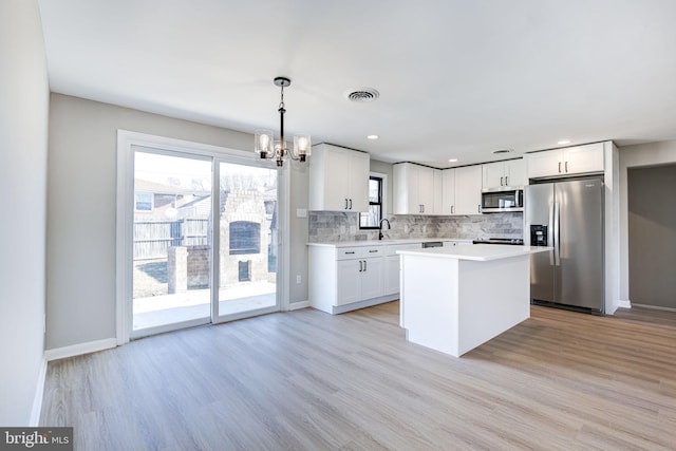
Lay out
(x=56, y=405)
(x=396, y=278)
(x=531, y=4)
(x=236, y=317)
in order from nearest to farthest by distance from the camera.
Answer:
(x=531, y=4) < (x=56, y=405) < (x=236, y=317) < (x=396, y=278)

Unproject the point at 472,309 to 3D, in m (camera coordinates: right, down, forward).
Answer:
(1.28, 0.80, 3.13)

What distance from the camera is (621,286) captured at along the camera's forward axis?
488cm

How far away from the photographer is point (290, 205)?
4.60 m

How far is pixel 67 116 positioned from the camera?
2998mm

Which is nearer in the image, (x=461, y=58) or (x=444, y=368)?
(x=461, y=58)

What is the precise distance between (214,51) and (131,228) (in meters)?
2.06

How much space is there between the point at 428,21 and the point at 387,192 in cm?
420

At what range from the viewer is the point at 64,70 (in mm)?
2537

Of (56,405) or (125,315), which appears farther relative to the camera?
(125,315)

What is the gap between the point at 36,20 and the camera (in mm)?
1791

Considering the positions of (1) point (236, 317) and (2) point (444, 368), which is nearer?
(2) point (444, 368)

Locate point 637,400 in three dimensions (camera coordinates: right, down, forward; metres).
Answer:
(2.04, 1.20, 2.25)

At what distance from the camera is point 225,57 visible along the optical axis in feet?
7.63

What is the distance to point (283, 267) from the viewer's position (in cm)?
454

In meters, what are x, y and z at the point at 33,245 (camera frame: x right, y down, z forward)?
(-1.86, 0.12, 2.01)

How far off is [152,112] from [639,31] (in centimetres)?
404

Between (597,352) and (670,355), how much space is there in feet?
2.02

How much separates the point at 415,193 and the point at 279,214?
277cm

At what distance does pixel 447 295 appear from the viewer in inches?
120

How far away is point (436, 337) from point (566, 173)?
3.42m

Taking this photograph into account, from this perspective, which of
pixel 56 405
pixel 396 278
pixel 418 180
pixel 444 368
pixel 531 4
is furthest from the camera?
pixel 418 180

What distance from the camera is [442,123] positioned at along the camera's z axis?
3752mm
